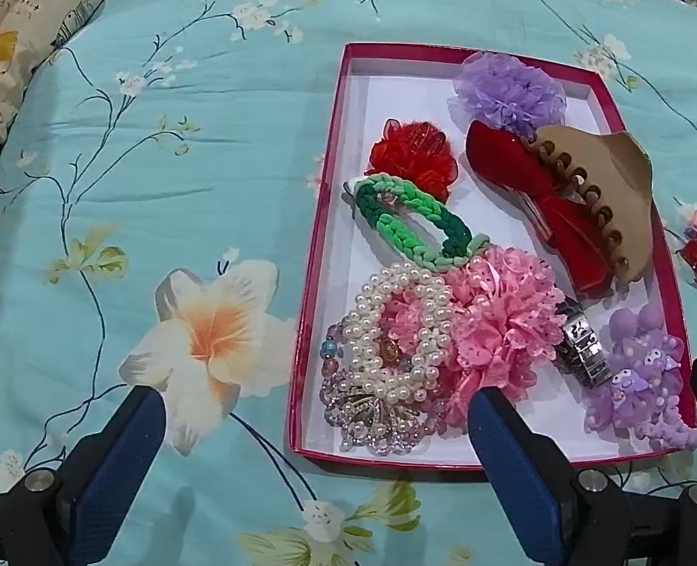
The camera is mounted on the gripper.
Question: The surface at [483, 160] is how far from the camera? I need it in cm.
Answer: About 25.5 centimetres

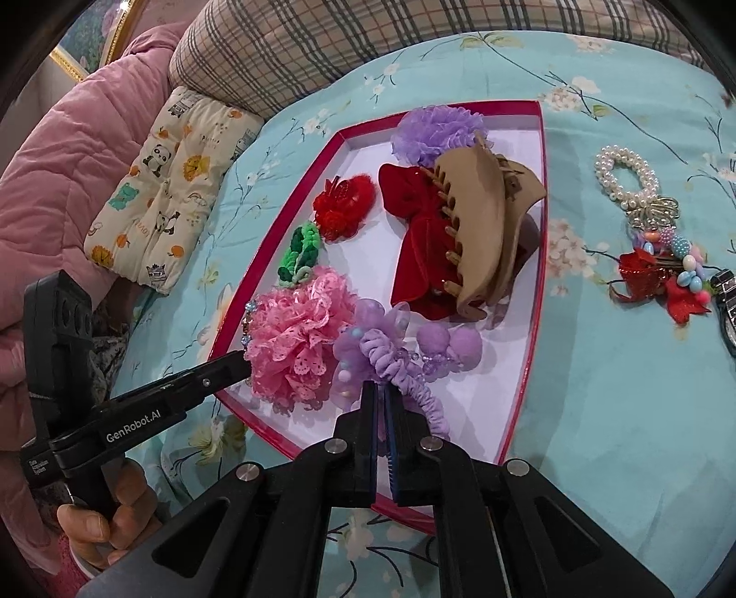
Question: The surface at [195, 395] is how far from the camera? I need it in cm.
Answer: About 13.3 centimetres

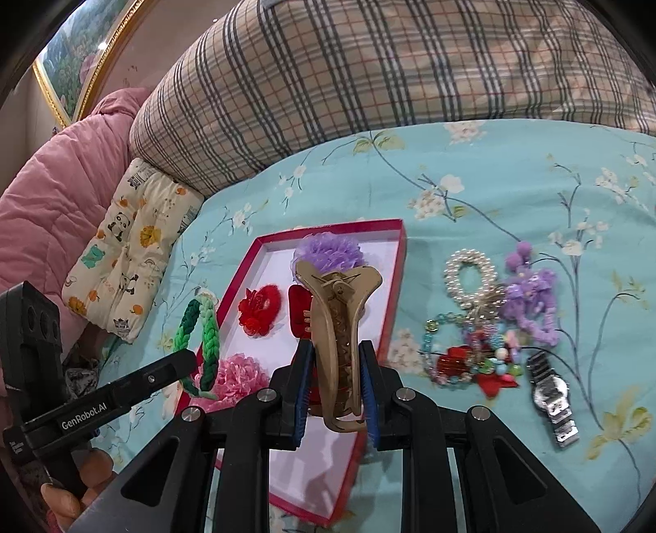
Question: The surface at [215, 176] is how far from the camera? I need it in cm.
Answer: About 51.4 centimetres

